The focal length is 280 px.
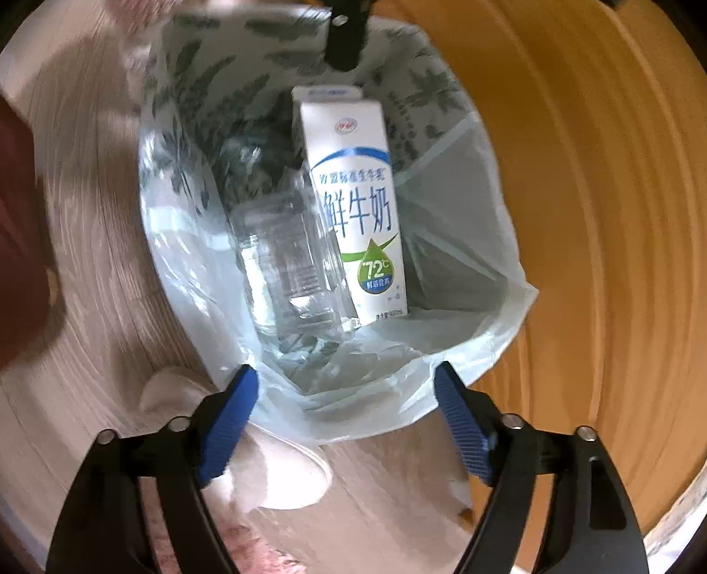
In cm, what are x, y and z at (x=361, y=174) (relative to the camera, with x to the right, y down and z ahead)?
(0.7, -9.6, 22.7)

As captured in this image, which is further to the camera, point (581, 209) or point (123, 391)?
point (123, 391)

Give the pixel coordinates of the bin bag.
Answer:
(198,263)

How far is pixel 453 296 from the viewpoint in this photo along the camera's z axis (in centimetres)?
22.9

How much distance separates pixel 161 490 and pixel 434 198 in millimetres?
243

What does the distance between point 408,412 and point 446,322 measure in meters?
0.09

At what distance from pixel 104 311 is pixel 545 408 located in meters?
0.47

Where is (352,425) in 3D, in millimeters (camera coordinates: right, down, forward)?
(0, 69, 129)

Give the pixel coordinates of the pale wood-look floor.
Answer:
(88, 263)

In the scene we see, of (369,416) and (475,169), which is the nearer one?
(369,416)

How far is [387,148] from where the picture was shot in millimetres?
231

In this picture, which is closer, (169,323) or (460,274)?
(460,274)

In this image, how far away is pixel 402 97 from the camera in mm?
204

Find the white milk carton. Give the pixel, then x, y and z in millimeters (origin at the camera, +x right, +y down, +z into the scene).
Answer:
(354, 208), at (1, -65, 230)

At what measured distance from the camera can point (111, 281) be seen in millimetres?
229

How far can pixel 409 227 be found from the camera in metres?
0.25

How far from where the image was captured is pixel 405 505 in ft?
1.34

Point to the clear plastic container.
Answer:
(290, 263)

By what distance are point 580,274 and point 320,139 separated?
0.22 meters

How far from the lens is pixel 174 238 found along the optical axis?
0.344 ft

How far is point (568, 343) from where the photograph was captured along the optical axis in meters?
0.17
